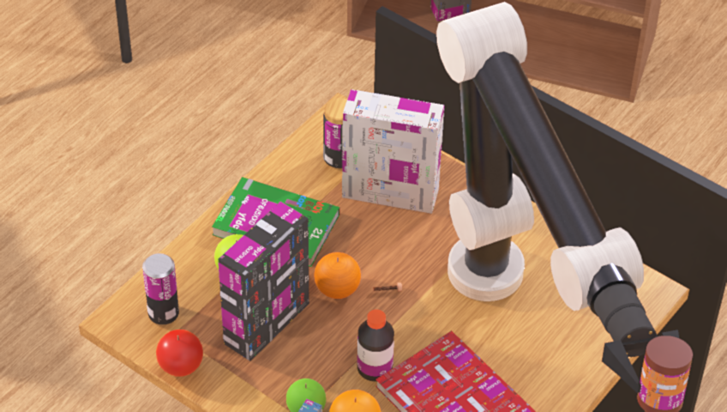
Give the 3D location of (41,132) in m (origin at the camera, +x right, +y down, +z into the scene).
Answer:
(-0.795, -0.181, 4.582)

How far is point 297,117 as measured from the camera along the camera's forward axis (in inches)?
182.29

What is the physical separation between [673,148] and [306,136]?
56.14 inches

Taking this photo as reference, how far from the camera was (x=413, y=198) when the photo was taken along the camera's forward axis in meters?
3.305

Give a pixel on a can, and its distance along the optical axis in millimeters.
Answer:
(160, 288), 3070 millimeters

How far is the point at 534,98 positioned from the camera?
2.886m

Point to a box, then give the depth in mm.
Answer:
(392, 150), 3225 mm

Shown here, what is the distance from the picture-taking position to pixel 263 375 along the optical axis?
3081 millimetres

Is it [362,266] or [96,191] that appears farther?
[96,191]

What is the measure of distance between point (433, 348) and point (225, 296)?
14.29 inches

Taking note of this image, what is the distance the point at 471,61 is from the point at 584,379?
0.590 m

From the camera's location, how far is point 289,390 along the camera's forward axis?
3.005 meters

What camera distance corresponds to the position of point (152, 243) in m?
4.350

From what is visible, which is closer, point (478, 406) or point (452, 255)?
point (478, 406)

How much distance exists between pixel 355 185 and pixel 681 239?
600 mm

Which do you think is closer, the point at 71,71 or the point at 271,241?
the point at 271,241

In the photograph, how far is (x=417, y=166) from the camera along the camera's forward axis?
324.1 centimetres

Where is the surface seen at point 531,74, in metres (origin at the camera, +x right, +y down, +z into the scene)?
(0.427, -0.335, 4.726)

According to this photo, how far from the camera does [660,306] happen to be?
3.190 metres
